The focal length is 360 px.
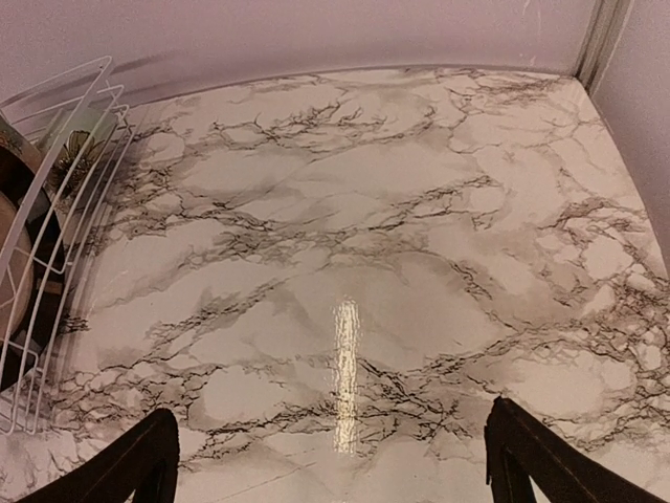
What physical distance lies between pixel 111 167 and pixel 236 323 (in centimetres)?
28.1

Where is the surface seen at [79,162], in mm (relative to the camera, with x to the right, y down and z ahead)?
(-254, -88, 304)

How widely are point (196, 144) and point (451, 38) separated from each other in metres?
0.333

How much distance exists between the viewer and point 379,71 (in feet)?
1.304

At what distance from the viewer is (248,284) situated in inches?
11.38

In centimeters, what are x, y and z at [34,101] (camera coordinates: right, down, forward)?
(-48.6, -24.5, 42.8)

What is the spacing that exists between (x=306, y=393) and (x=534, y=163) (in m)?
0.293

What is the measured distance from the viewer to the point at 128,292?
0.989 ft

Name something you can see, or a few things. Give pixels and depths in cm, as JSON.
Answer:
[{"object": "marble table", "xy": [419, 262], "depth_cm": 27.7}]

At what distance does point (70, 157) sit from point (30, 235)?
9.2cm

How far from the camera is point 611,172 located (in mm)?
290

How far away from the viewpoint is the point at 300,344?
26.0 cm

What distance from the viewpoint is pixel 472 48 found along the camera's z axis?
1.257 ft

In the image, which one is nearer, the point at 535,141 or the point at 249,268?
the point at 249,268

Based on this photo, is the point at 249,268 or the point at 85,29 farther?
the point at 85,29

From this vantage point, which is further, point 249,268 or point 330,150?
point 330,150

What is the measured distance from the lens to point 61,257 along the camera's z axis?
29.2 cm

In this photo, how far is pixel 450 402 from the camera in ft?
0.737
